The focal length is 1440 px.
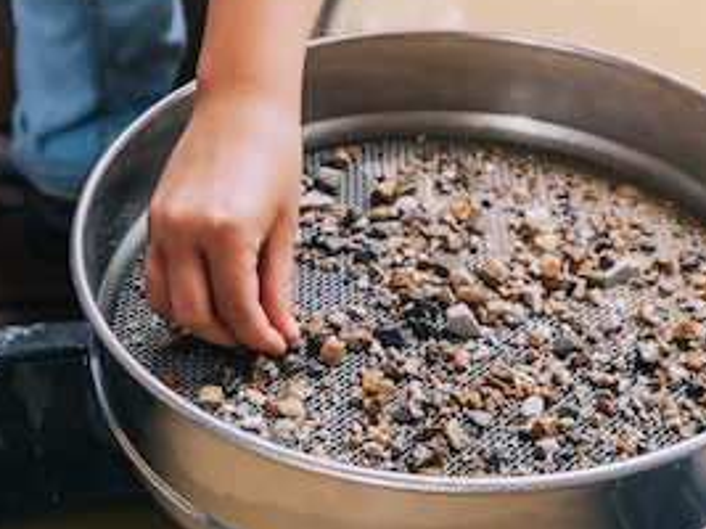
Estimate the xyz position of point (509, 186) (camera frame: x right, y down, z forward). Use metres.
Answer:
(0.10, -0.05, 0.96)

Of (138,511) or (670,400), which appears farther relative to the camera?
(138,511)

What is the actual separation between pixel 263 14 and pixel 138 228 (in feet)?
0.53

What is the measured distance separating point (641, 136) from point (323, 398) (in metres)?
0.30

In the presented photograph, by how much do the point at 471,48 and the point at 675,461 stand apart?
0.37 m

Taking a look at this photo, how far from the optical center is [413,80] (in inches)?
38.5

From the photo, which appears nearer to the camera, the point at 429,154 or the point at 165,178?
the point at 165,178

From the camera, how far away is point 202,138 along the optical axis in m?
0.83

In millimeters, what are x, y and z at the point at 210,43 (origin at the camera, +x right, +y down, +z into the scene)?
(-86, -134, 875)

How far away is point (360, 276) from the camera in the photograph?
2.90 ft

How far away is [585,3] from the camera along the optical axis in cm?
127

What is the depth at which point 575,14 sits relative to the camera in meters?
1.25

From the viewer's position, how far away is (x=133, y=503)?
1.03 metres

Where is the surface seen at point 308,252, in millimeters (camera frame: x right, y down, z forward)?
(-28, -8, 898)

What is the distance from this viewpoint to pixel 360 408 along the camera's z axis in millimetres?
800

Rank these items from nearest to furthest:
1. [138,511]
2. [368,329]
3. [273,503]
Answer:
1. [273,503]
2. [368,329]
3. [138,511]

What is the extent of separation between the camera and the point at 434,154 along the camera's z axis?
3.24ft

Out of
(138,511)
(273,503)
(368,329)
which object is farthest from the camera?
(138,511)

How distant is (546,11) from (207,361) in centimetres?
57

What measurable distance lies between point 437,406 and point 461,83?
27cm

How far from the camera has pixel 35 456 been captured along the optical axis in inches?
38.4

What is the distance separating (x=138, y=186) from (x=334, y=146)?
0.47 feet

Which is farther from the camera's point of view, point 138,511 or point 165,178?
point 138,511
